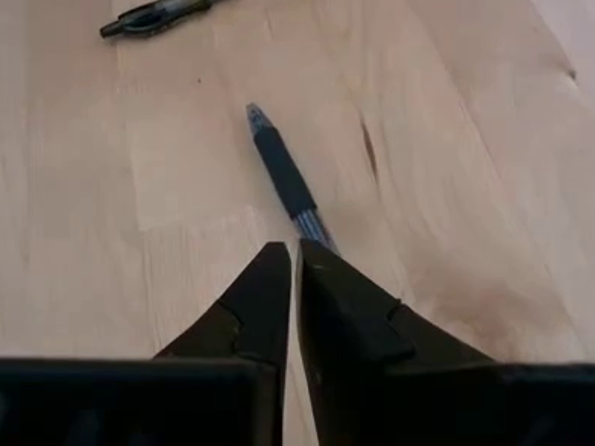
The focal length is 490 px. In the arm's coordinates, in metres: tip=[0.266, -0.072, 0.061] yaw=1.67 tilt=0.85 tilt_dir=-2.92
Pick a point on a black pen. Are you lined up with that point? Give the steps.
Black pen: at (144, 20)
Spot straight below the gripper: (299, 328)
Gap right in the picture ≈ -0.066 m
Gap up in the picture ≈ 0.145 m
Picture right, in the arm's axes = (cos(yaw), sin(yaw)) = (cos(1.67), sin(1.67)) = (-0.099, 0.995)
Picture up, in the arm's axes = (-sin(yaw), cos(yaw)) = (-0.995, -0.099)
Move = gap right * picture right + gap up * picture up = -0.066 * (-0.099, 0.995) + 0.145 * (-0.995, -0.099) = (-0.138, -0.080) m
Target = tip + move = (0.266, -0.072) + (-0.138, -0.080) = (0.128, -0.152) m
Length of the move = sqrt((-0.138)^2 + (-0.080)^2) = 0.160 m
Lined up (within 0.02 m)? 0.160 >= 0.02, so no
